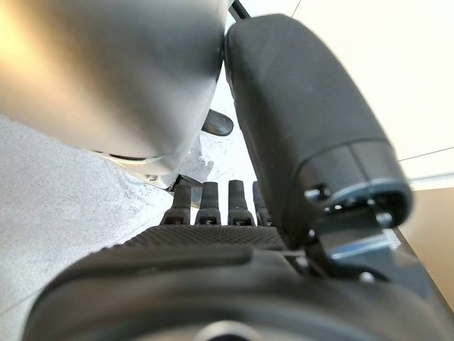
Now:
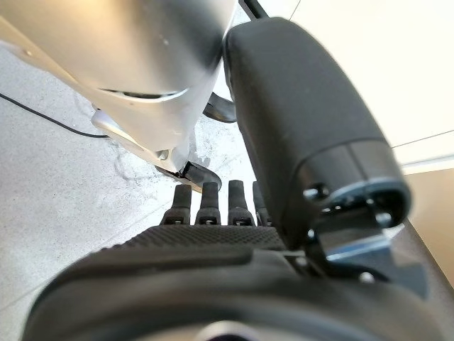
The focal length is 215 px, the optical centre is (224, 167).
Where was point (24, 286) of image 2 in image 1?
[11, 298]
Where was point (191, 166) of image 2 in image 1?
[181, 180]
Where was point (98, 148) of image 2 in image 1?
[91, 160]
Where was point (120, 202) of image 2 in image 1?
[110, 215]
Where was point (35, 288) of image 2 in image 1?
[23, 301]
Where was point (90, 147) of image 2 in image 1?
[82, 158]
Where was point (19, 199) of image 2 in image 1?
[10, 211]
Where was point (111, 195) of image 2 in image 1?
[102, 207]
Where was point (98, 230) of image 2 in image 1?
[87, 243]
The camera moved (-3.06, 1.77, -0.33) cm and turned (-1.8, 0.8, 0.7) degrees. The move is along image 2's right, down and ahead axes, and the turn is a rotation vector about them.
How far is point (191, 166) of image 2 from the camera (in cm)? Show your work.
In image 1: (181, 180)
Lens distortion: small
With the camera's turn undone = (181, 180) rotated by (1.8, -0.8, -0.7) degrees = (178, 174)
Parallax in x = 178 - 191 = -13 px
Pixels from centre = 178 - 224 = -46 px
Depth = (focal length * move right - pixels from centre * move ahead) / parallax = (215 * (-3.06) - (-46) * (-0.33)) / (-13) = (-657.9 - 15.18) / (-13) = -673.08 / (-13) = 51.8 cm
